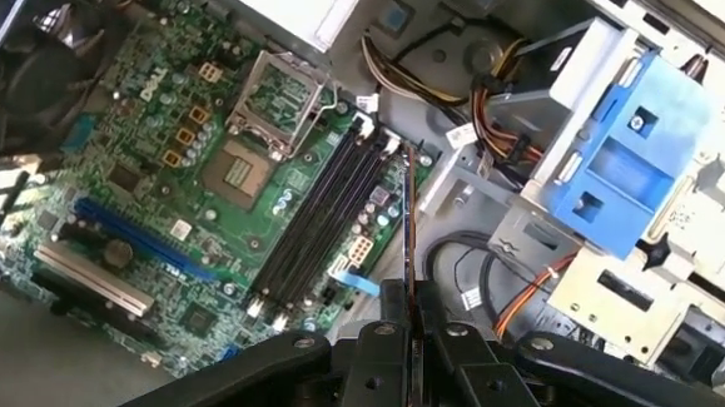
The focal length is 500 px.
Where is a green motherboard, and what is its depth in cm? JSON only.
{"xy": [189, 187], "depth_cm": 35.7}
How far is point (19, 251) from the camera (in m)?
0.35
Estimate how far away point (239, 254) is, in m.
0.36
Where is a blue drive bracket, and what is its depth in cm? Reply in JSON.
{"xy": [634, 148], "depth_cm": 21.0}
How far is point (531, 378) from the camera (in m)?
0.10
